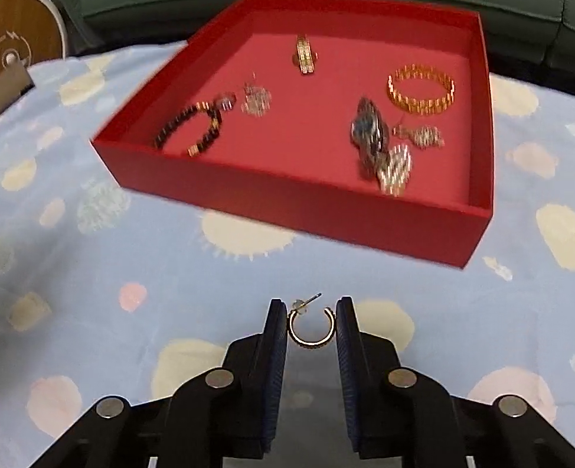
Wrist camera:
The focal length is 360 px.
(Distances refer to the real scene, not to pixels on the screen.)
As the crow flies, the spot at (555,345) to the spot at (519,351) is 0.9in.
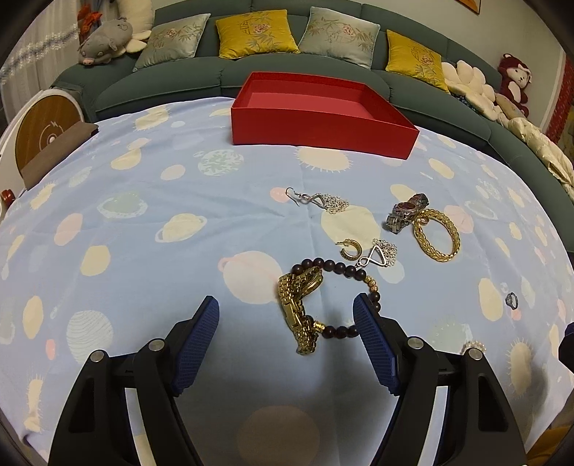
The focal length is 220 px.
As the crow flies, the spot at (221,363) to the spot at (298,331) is 2.0in.
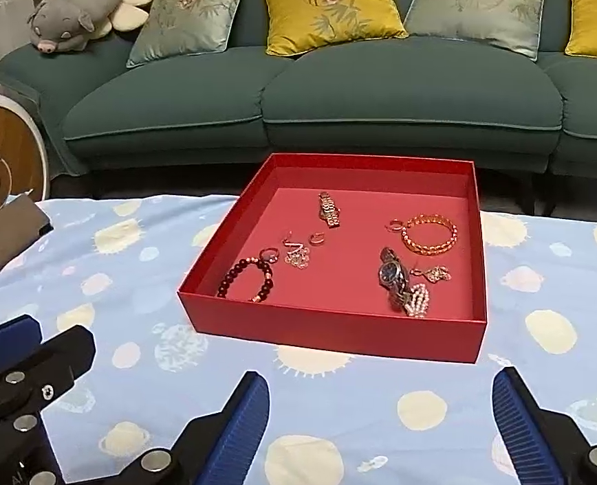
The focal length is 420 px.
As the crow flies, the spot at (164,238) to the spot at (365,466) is 14.0in.
